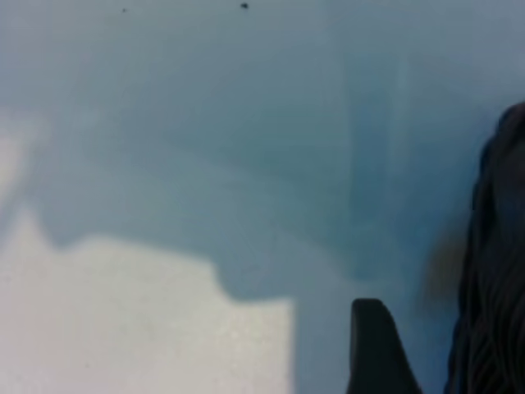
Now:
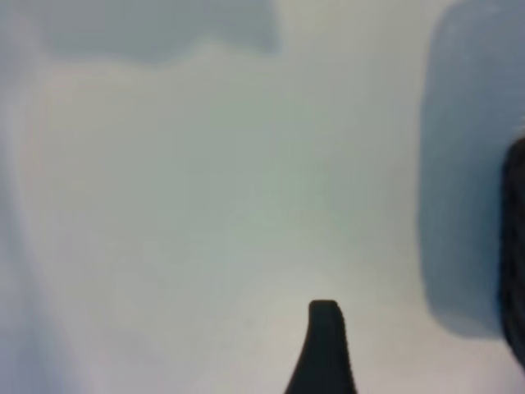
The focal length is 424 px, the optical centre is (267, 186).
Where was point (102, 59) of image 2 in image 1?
out of view
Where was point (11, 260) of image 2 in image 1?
out of view
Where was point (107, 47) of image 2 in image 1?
out of view
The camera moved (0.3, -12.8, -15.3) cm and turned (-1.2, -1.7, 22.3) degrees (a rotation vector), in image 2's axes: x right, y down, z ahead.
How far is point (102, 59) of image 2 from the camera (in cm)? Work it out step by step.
Match in image 1: out of view, so can't triangulate
Depth ≈ 22.4 cm
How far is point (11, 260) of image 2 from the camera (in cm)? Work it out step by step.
Match in image 1: out of view, so can't triangulate
Depth ≈ 23.7 cm
